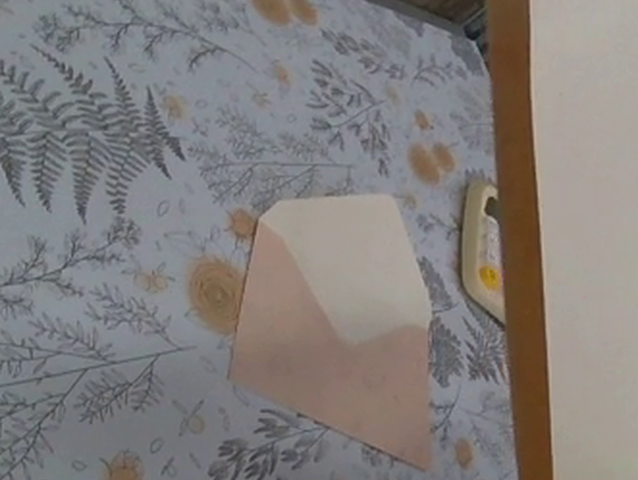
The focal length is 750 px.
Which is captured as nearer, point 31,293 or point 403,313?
point 31,293

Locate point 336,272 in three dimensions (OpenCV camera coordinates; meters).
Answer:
(0.012, 0.022, 0.500)

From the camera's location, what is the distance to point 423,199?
62.4cm

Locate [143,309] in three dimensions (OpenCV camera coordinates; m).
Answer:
(-0.088, 0.035, 0.383)

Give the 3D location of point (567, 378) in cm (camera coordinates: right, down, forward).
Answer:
(3.1, 1.7, 9.2)

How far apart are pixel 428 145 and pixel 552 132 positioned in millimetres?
579

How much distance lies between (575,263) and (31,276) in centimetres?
30.2

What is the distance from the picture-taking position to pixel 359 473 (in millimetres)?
434

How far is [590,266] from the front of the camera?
0.096 metres

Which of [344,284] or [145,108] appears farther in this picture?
[344,284]

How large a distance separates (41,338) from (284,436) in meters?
0.140

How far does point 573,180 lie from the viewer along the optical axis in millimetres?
98

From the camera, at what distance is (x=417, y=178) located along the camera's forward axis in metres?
0.630

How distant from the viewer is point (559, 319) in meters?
0.093

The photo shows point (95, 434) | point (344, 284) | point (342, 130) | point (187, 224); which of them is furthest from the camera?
point (342, 130)

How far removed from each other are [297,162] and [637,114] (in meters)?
0.428

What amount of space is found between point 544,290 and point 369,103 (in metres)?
0.549

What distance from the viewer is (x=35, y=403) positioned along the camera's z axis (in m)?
0.323

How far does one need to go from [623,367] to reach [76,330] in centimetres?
30.0

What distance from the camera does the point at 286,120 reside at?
538 millimetres

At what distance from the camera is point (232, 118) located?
498 mm

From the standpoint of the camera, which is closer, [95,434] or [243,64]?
[95,434]

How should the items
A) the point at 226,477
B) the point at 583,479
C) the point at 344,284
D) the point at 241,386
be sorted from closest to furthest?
1. the point at 583,479
2. the point at 226,477
3. the point at 241,386
4. the point at 344,284
